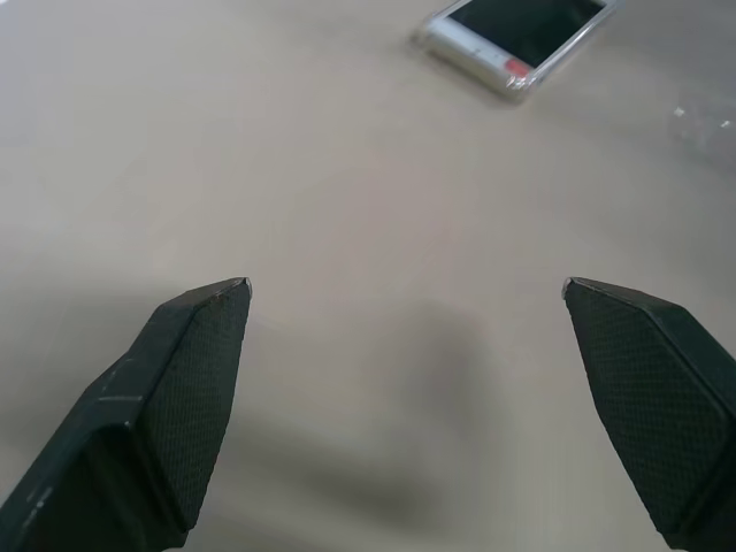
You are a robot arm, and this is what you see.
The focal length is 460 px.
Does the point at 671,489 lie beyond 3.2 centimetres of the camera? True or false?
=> true
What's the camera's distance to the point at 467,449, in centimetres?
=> approximately 10.4 centimetres
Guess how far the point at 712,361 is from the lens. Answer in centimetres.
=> approximately 6.2 centimetres
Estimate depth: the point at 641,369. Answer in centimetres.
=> approximately 7.1 centimetres
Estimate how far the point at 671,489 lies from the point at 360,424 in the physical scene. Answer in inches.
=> approximately 2.4 inches
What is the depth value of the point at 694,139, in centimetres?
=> approximately 19.2 centimetres
